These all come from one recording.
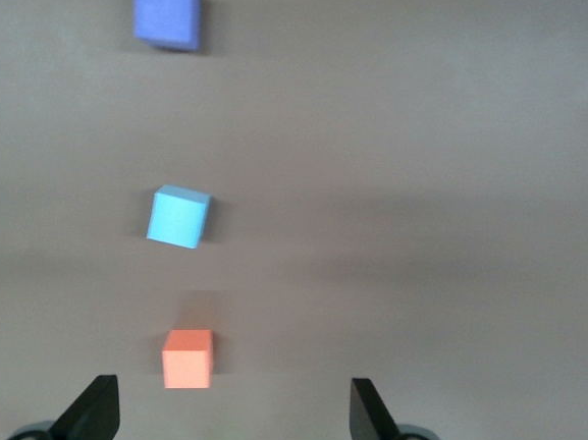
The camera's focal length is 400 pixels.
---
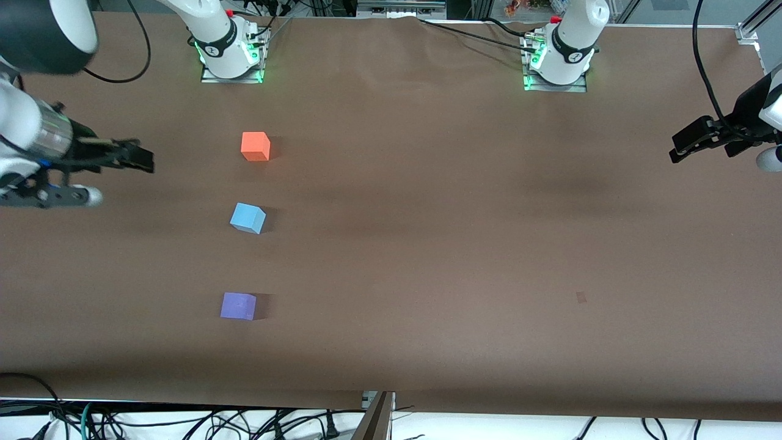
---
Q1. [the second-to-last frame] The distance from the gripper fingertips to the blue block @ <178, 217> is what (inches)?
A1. Close to 13.9 in.

